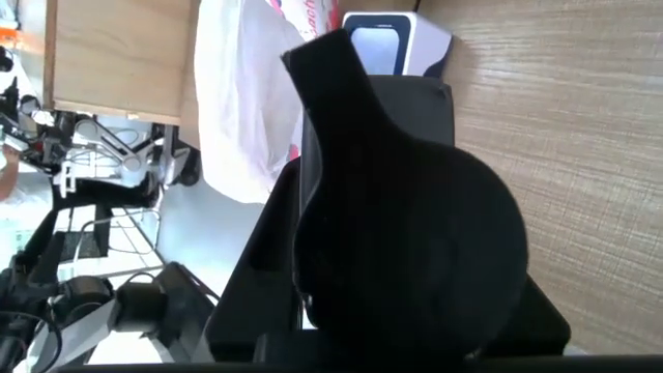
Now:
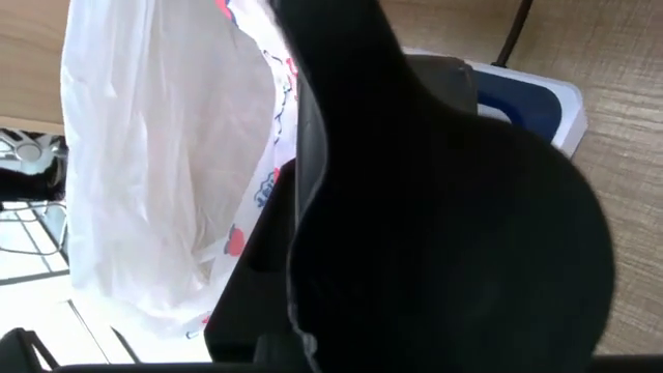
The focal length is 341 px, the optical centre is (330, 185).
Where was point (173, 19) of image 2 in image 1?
[249, 27]
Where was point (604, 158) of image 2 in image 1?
[463, 52]
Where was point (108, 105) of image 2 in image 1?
[217, 79]
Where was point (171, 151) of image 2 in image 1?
[251, 108]
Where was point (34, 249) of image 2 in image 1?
[133, 249]
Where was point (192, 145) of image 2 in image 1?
[263, 104]
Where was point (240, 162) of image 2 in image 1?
[292, 107]
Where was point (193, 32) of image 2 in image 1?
[260, 34]
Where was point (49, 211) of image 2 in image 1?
[144, 218]
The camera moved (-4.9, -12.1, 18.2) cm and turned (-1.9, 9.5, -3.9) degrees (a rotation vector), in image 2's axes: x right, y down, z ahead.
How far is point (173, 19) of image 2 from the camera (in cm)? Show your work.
Same point in image 1: (249, 27)
Lens distortion: small
Corrected for the turn = (249, 27) rotated by (1.9, -9.5, 3.9) degrees = (197, -3)
Shift in x = 197 - 173 = 24 px
Pixels from centre = 197 - 330 = -133 px
Depth = (focal length * move right - pixels from centre * move ahead) / shift = (341 * (-4.9) - (-133) * 18.2) / 24 = (-1670.9 - (-2420.6)) / 24 = 749.7 / 24 = 31.2 cm
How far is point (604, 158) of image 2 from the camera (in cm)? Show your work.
Same point in image 1: (463, 52)
Lens distortion: small
Corrected for the turn = (463, 52) rotated by (1.9, -9.5, 3.9) degrees = (411, 53)
Shift in x = 411 - 604 = -193 px
Pixels from centre = 411 - 330 = 81 px
Depth = (focal length * move right - pixels from centre * move ahead) / shift = (341 * (-4.9) - 81 * 18.2) / (-193) = (-1670.9 - 1474.2) / (-193) = -3145.1 / (-193) = 16.3 cm
